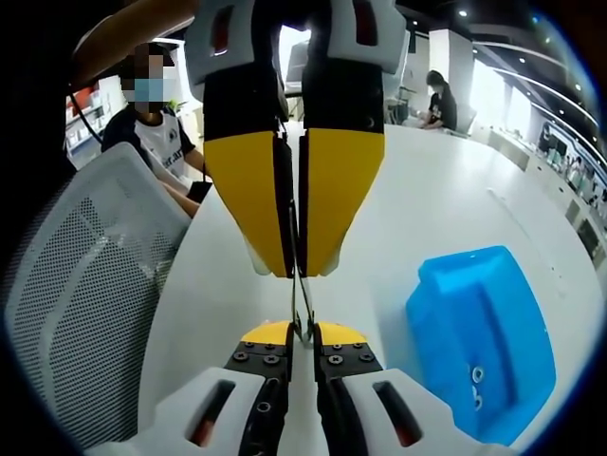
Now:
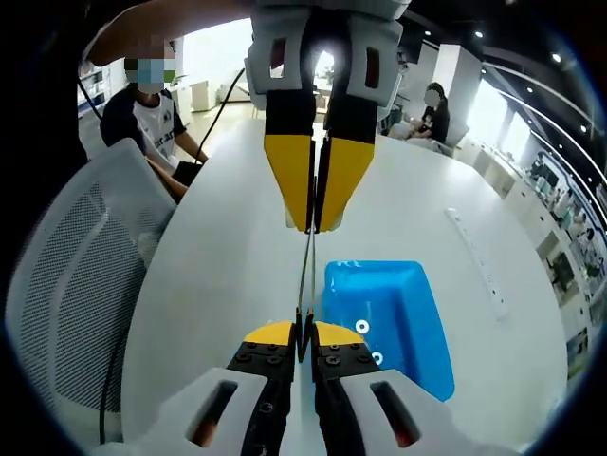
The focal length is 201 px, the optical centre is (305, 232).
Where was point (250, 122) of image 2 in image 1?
hidden
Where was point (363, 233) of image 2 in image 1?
[426, 223]
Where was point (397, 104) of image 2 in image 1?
[403, 98]
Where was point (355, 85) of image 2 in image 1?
moved
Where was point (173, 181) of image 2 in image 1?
[187, 201]
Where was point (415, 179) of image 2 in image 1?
[451, 162]
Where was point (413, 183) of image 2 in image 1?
[450, 167]
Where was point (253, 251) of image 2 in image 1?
hidden
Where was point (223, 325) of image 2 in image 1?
hidden
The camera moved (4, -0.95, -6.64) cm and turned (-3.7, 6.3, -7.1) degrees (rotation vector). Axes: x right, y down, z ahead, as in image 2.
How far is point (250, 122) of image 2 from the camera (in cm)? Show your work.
Same point in image 1: hidden, so can't triangulate
Depth ≈ 63.0 cm
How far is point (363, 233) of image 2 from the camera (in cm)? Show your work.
Same point in image 1: (426, 223)
Lens distortion: too large to triangulate
Depth ≈ 30.9 cm
